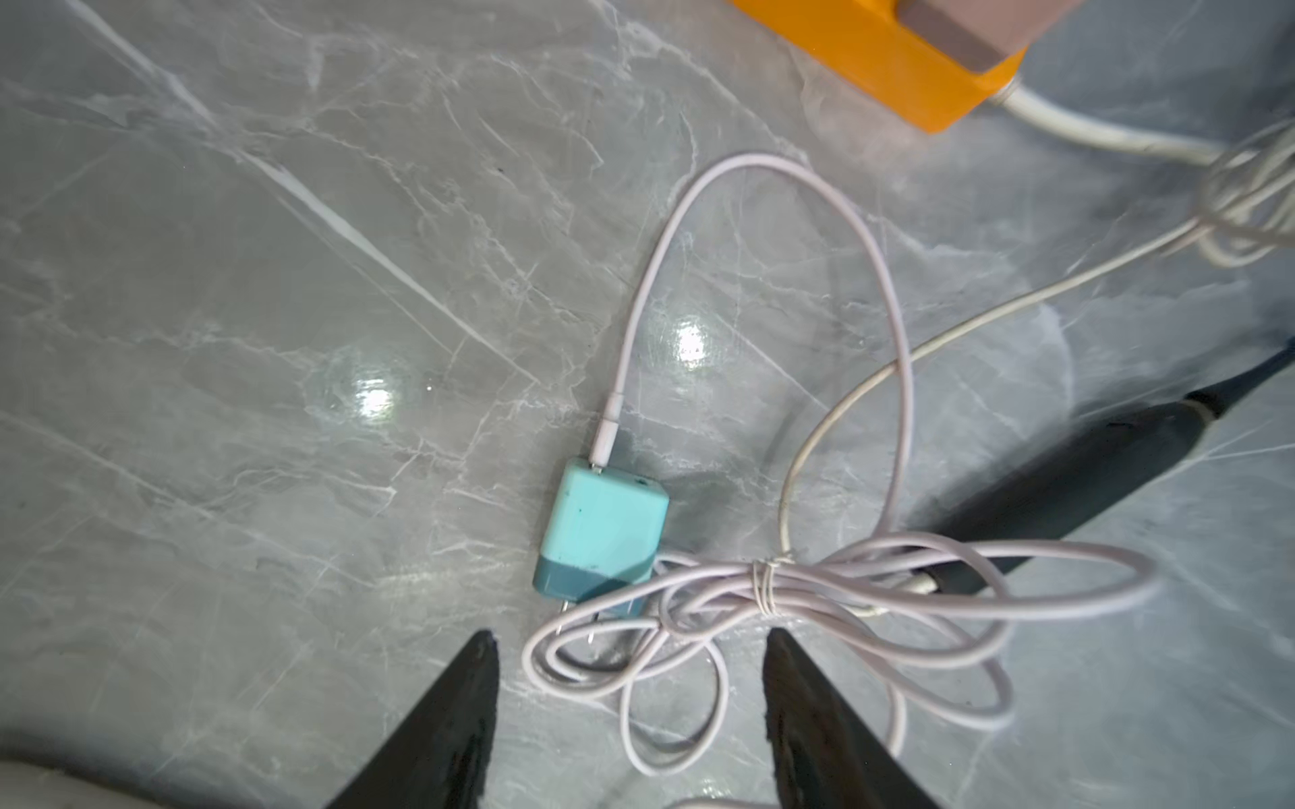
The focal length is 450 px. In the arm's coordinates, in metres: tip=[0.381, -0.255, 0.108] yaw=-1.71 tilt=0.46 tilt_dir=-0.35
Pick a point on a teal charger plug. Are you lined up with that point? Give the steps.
Teal charger plug: pixel (601, 522)
Going straight down, the gripper lands at: (614, 543)
Offset right in the picture ≈ -0.005 m
Offset up in the picture ≈ 0.007 m
Picture right, in the arm's axes = (cos(yaw), sin(yaw)) = (cos(-1.71), sin(-1.71)) = (-0.139, -0.990)
Picture up, in the arm's axes = (-sin(yaw), cos(yaw)) = (0.990, -0.139)
Move = offset right × picture right + offset up × picture up = -0.005 × (-0.139, -0.990) + 0.007 × (0.990, -0.139) = (0.008, 0.004) m
New position = tip + move = (0.381, -0.255) + (0.008, 0.004) = (0.389, -0.251) m
Distance to move = √(0.008² + 0.004²) = 0.009 m
Lined up (within 0.02 m)? 0.009 < 0.02, so yes
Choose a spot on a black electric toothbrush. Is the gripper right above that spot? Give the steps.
Black electric toothbrush: pixel (1094, 483)
Going straight down, the gripper lands at: (614, 543)
Offset right in the picture ≈ 0.203 m
Offset up in the picture ≈ 0.015 m
Picture right, in the arm's axes = (cos(yaw), sin(yaw)) = (cos(-1.71), sin(-1.71)) = (-0.139, -0.990)
Picture up, in the arm's axes = (-sin(yaw), cos(yaw)) = (0.990, -0.139)
Move = offset right × picture right + offset up × picture up = 0.203 × (-0.139, -0.990) + 0.015 × (0.990, -0.139) = (-0.013, -0.203) m
New position = tip + move = (0.381, -0.255) + (-0.013, -0.203) = (0.368, -0.458) m
Distance to move = √((-0.013)² + (-0.203)²) = 0.203 m
Lined up (within 0.02 m)? 0.203 ≥ 0.02, so no
